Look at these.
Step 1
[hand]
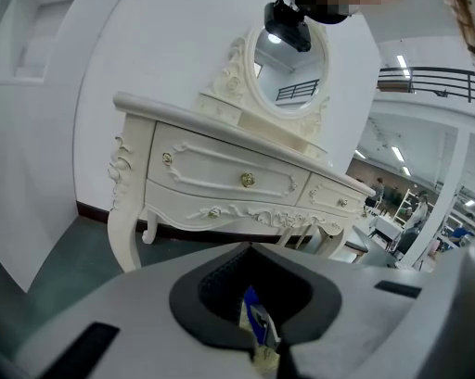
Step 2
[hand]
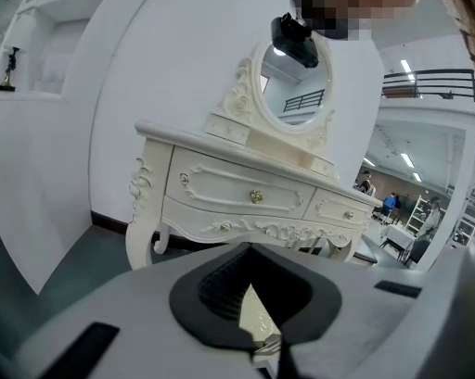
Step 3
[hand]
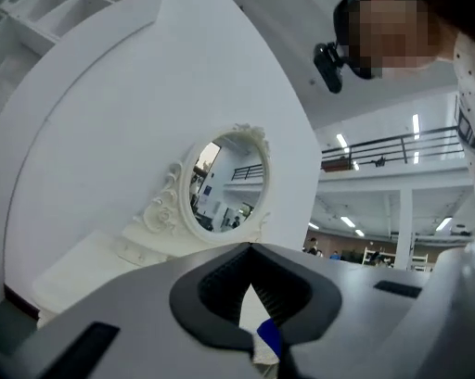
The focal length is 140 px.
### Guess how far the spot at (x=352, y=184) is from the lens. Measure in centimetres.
Roughly 246.6 centimeters.

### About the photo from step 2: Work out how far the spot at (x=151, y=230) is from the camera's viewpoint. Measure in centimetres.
About 32.4 centimeters from the camera.

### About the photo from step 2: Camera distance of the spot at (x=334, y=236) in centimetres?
The camera is 47.4 centimeters from the spot at (x=334, y=236).

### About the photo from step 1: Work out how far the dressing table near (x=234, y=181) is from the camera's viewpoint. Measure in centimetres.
Estimated at 29.4 centimeters.

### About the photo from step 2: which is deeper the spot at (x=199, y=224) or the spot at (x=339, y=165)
I'd go with the spot at (x=339, y=165).

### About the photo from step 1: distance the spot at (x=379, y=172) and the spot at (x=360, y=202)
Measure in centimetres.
646.2 centimeters

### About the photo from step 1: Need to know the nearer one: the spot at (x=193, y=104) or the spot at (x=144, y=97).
Pretty sure it's the spot at (x=144, y=97).

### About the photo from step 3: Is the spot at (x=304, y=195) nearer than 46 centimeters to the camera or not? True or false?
False.

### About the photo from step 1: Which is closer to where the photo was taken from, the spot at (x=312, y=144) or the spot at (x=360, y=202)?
The spot at (x=360, y=202), by the look of it.

